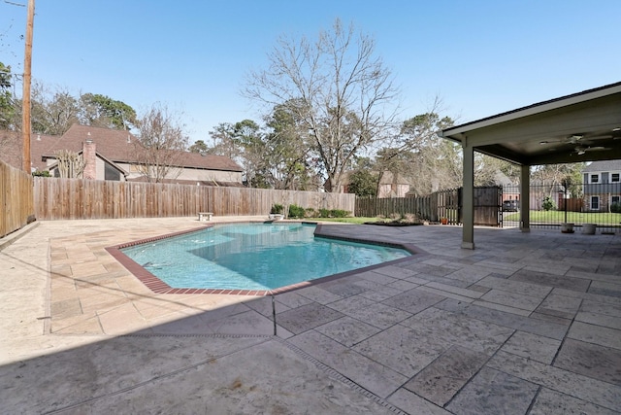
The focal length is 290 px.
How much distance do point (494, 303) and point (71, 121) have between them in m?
34.1

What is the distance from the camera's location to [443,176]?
23000 millimetres

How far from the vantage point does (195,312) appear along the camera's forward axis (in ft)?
9.55

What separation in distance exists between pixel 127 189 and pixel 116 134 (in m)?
10.8

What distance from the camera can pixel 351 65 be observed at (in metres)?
20.1

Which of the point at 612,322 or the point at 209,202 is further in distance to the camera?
the point at 209,202

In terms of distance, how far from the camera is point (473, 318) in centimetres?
284

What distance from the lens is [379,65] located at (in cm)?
1988

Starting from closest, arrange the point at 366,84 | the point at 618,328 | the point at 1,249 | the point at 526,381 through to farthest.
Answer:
1. the point at 526,381
2. the point at 618,328
3. the point at 1,249
4. the point at 366,84

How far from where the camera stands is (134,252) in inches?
280

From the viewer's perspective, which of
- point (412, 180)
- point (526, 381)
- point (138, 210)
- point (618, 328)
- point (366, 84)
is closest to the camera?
point (526, 381)

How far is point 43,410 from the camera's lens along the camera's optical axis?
1.53m

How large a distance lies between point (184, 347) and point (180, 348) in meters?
0.03

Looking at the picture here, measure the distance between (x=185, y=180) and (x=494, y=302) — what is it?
23824 millimetres

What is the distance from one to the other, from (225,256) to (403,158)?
18.8m

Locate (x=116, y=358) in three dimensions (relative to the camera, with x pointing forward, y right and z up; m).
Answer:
(2.06, -1.37, -1.06)

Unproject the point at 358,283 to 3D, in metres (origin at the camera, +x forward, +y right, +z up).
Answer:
(4.01, 0.66, -1.04)

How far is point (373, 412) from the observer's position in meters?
1.56

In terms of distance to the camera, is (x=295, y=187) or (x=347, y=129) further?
(x=295, y=187)

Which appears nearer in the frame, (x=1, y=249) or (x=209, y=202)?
(x=1, y=249)

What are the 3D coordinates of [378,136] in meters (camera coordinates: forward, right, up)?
(20.89, 4.89, 5.07)

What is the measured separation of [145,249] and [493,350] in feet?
25.7

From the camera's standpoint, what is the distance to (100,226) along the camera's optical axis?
1057 centimetres
